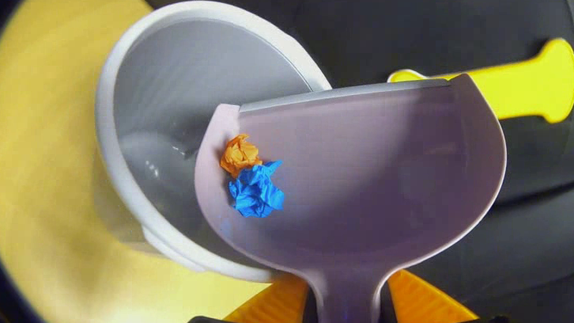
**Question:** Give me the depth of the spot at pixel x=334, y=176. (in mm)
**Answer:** 173 mm

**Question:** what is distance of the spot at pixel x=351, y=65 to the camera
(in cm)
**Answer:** 31.6 cm

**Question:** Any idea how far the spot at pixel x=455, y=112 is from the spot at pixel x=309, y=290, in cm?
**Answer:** 16.2 cm

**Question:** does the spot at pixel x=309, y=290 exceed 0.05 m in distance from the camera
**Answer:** yep

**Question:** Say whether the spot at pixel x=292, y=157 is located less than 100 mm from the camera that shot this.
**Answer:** nope

